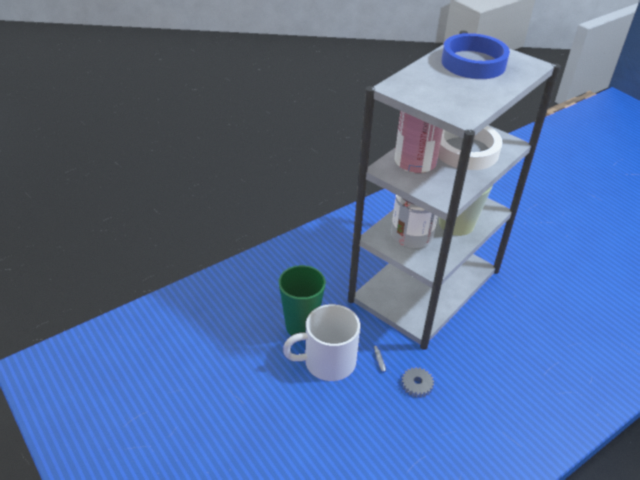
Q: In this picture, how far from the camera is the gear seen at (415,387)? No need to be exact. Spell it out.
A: One hundred two centimetres.
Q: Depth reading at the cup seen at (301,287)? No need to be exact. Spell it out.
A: One hundred ten centimetres.
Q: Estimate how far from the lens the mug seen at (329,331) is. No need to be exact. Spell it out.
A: One hundred eight centimetres.
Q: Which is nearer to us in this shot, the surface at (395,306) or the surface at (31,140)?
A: The surface at (395,306).
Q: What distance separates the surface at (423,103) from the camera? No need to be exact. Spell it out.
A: Eighty-six centimetres.
